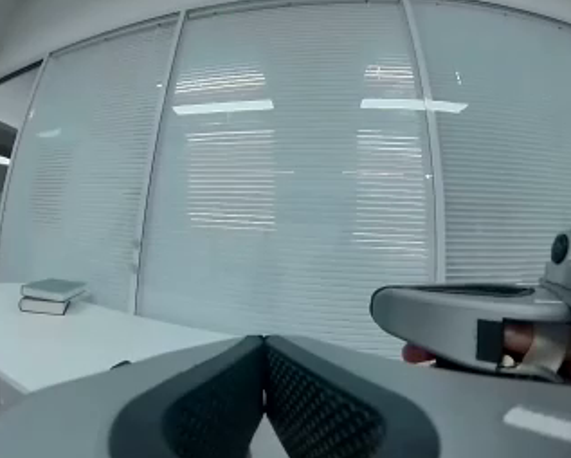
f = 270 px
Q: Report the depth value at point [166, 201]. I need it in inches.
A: Depth: 40.2 in.
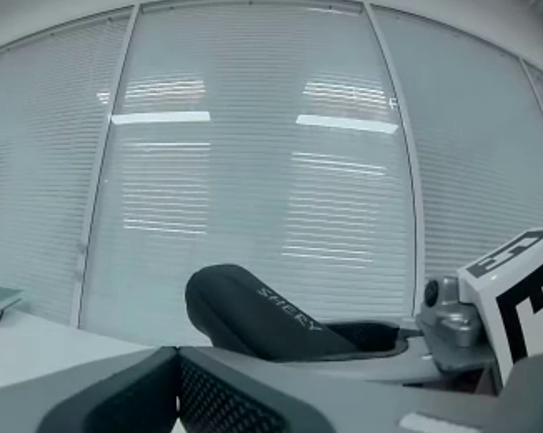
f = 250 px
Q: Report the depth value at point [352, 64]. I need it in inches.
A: Depth: 39.4 in.
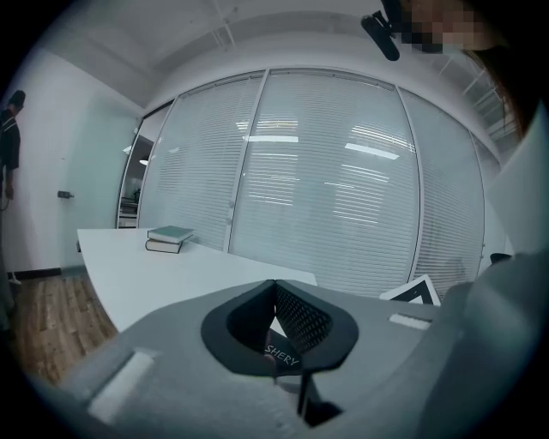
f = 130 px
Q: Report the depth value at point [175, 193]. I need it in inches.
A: Depth: 33.2 in.
